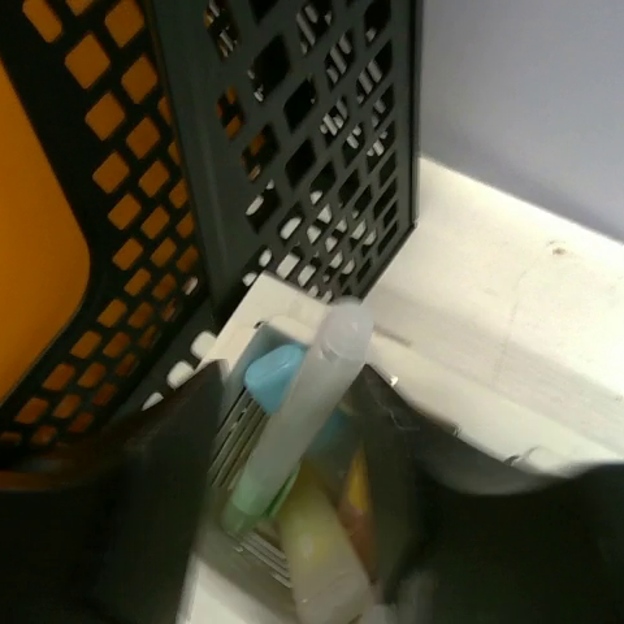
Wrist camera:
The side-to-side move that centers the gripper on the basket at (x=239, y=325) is 1.9 cm to the left.
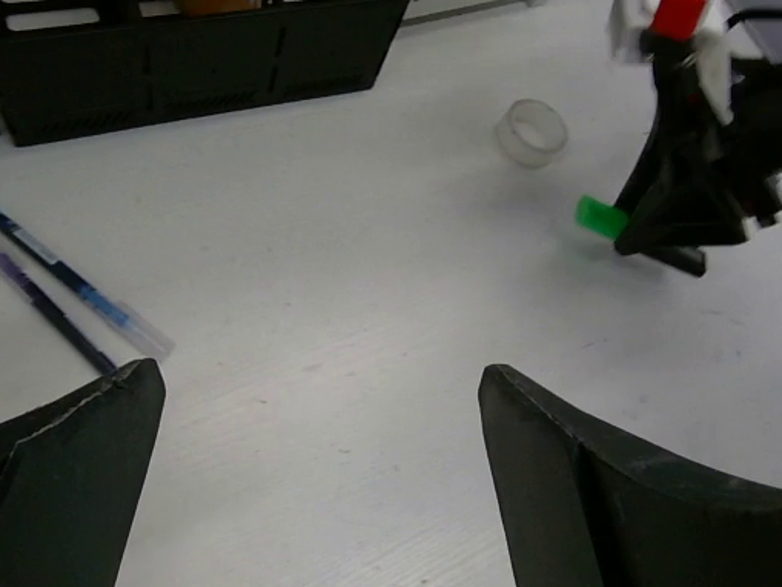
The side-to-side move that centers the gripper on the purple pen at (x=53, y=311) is 15.9 cm to the left.
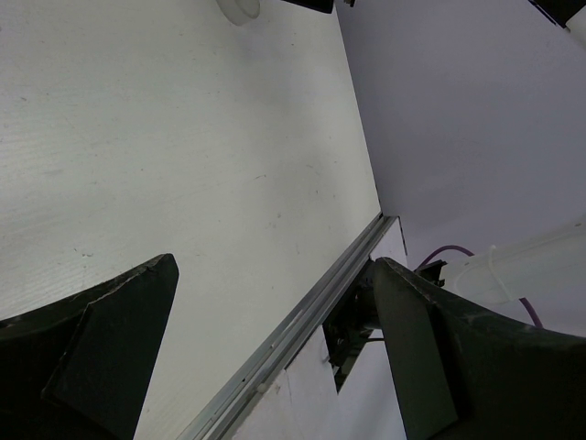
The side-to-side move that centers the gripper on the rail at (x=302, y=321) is 2.4 cm to the right.
